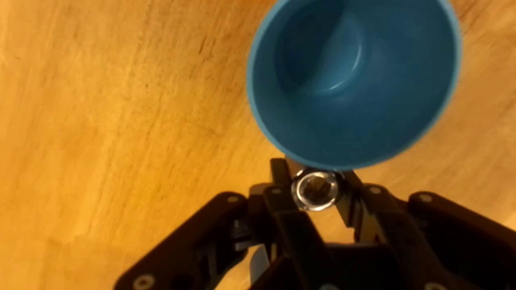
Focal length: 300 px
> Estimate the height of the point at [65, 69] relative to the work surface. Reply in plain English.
Its height is 0.000 m.
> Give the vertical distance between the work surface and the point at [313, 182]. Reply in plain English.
It's 0.063 m up.
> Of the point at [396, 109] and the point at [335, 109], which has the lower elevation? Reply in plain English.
It's the point at [335, 109].
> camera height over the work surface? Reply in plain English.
The camera is at 0.195 m.
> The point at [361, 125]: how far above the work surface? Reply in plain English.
Its height is 0.043 m.
